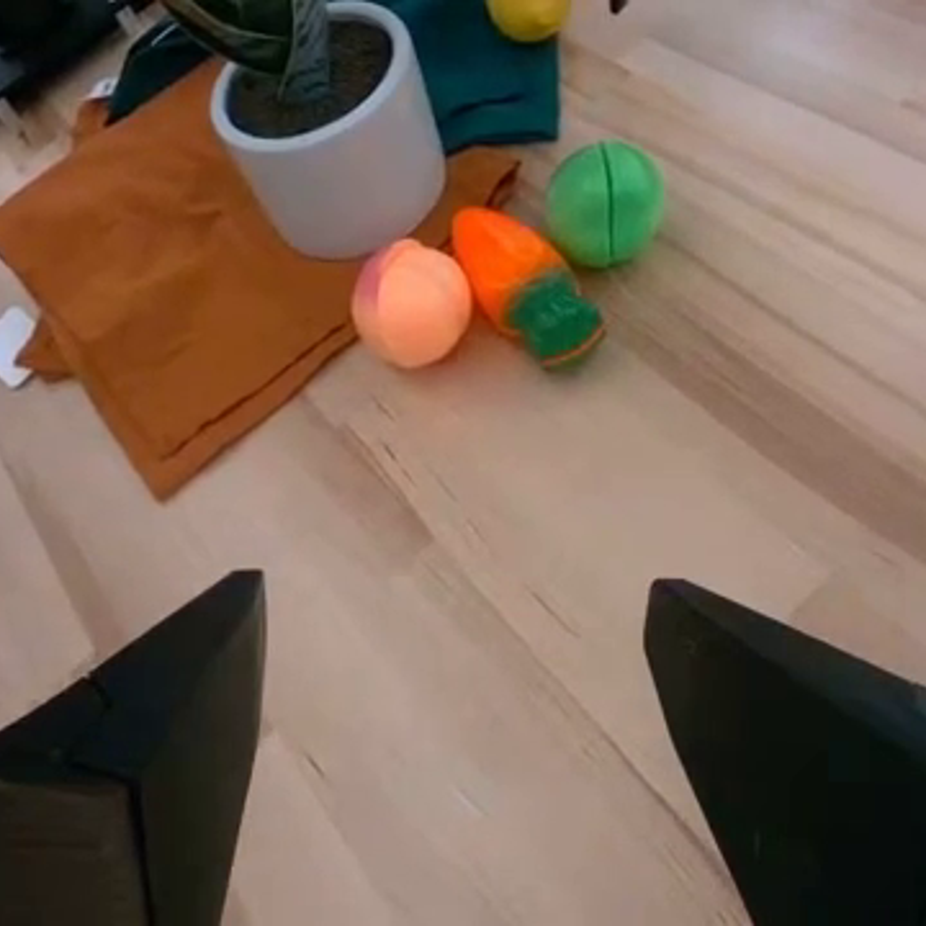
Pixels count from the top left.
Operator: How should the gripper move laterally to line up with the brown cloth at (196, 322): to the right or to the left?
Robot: left
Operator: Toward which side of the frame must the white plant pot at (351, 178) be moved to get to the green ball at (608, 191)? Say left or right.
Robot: right
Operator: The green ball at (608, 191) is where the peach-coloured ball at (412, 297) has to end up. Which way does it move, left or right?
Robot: right
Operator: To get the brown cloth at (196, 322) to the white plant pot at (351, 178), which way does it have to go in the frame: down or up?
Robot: up
